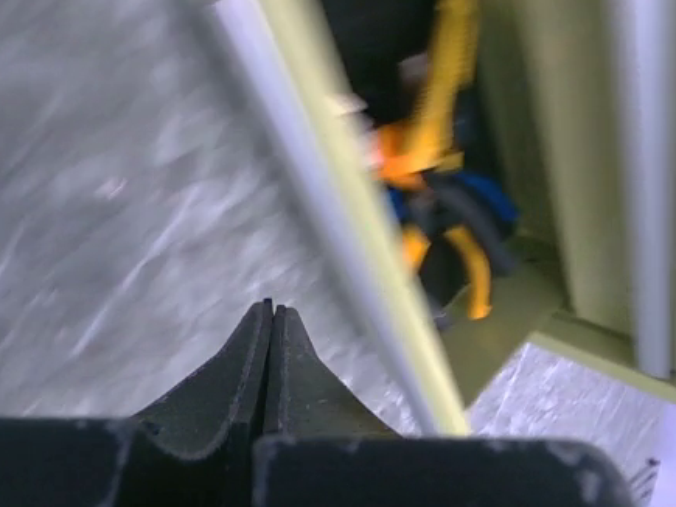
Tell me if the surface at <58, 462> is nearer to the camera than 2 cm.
no

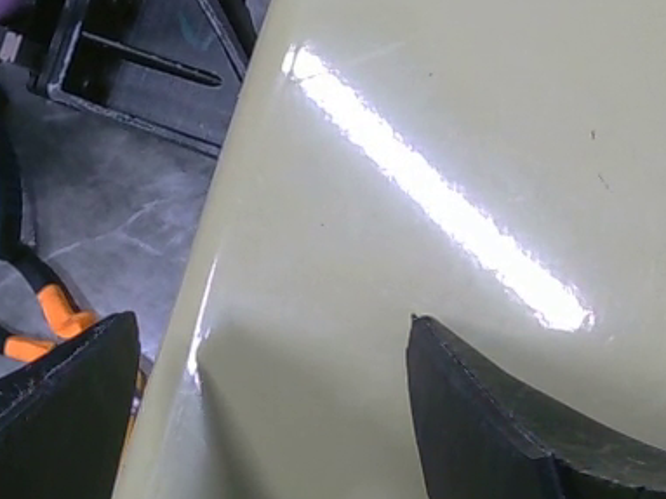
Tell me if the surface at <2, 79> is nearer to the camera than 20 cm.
no

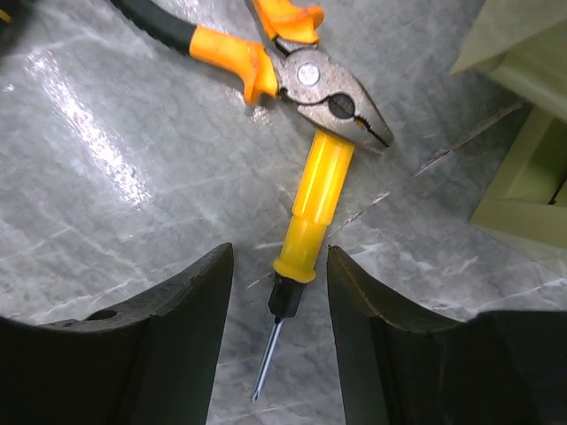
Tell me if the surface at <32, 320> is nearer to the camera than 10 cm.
no

